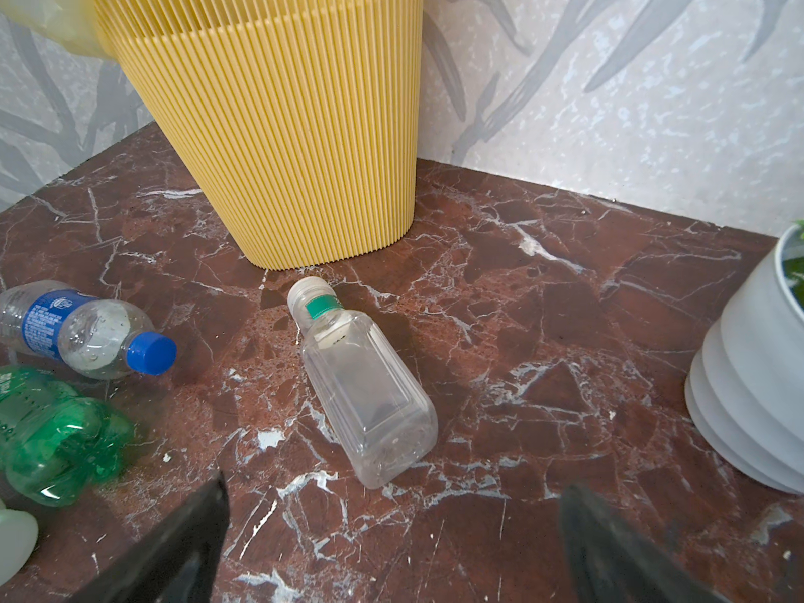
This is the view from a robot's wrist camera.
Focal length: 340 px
**Question:** Which way is the green bottle from the gripper, left or right? Use a full sentence.
**Answer:** The lateral correction needed for the green bottle is to the left.

**Question:** Which way is the yellow ribbed bin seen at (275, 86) from the gripper, left or right? Use a full sentence.
**Answer:** The lateral correction needed for the yellow ribbed bin is to the left.

**Question:** Which way is the white flower pot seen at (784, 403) from the gripper, left or right? Use a full sentence.
**Answer:** The lateral correction needed for the white flower pot is to the right.

